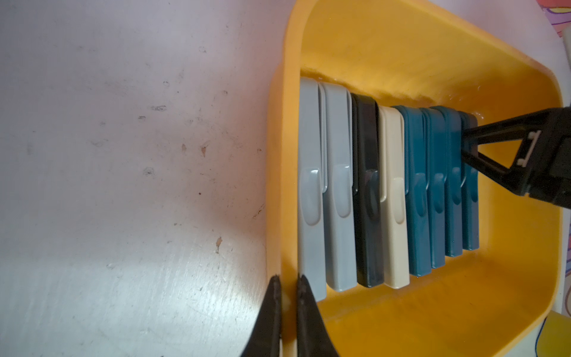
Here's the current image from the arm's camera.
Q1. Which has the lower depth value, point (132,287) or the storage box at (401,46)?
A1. Measured from the camera, the closer of point (132,287) and the storage box at (401,46) is point (132,287).

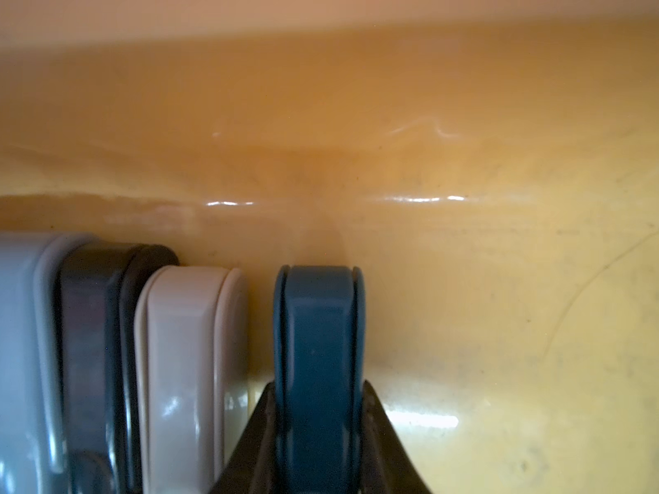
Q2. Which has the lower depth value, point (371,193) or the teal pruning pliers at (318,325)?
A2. Measured from the camera, the closer of point (371,193) and the teal pruning pliers at (318,325) is the teal pruning pliers at (318,325).

